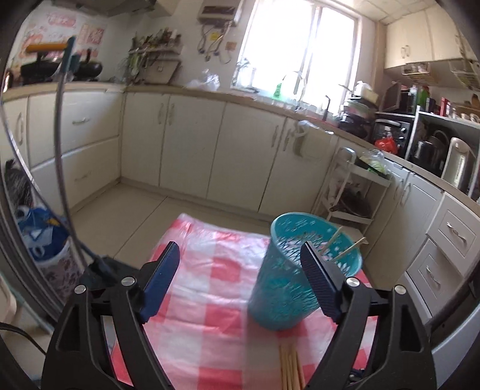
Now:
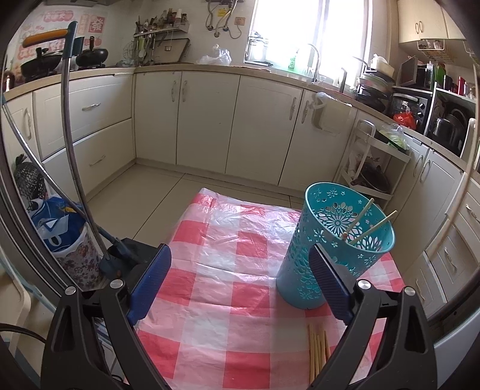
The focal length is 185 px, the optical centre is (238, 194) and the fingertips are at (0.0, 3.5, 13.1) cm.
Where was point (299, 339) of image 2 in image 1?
[270, 358]
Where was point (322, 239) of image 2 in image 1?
[285, 267]
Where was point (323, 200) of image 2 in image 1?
[293, 229]
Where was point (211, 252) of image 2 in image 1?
[186, 275]
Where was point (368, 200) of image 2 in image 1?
[337, 229]
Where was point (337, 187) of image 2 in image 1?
[306, 216]
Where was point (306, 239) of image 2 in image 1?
[271, 266]
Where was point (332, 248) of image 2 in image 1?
[295, 275]
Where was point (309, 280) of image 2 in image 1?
[278, 302]
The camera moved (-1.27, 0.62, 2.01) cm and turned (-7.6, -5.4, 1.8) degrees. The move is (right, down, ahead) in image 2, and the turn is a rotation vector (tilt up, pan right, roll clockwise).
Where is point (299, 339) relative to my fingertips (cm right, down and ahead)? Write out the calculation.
Same point in image 1: (270, 358)
Lens distortion: too large to triangulate
Depth by eye ≈ 18.7 cm
Right of the camera ≈ 8.4 cm
Down from the camera ≈ 20.1 cm
From the fingertips = (right, down, depth) − fingertips = (8.4, 20.1, 18.7) − (0.0, 3.5, 13.1) = (8.4, 16.6, 5.6) cm
Between the fingers? no
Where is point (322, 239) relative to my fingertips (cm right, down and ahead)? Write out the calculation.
Same point in image 1: (285, 267)
Lens distortion: too large to triangulate
Depth by eye ≈ 16.1 cm
Right of the camera ≈ 8.1 cm
Down from the camera ≈ 4.2 cm
From the fingertips = (right, down, depth) − fingertips = (8.1, 4.2, 16.1) − (0.0, 3.5, 13.1) = (8.1, 0.7, 3.0) cm
Between the fingers? no
